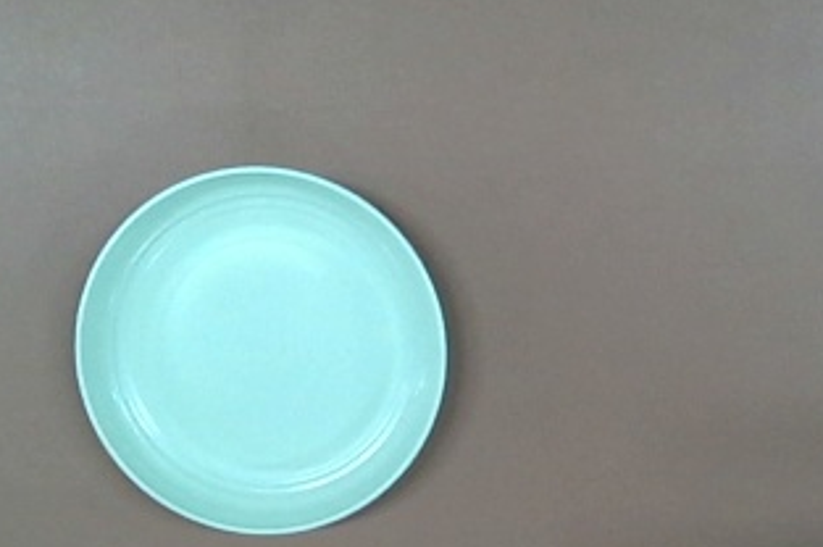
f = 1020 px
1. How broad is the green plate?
20.1 centimeters
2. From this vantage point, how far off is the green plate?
56.4 centimeters
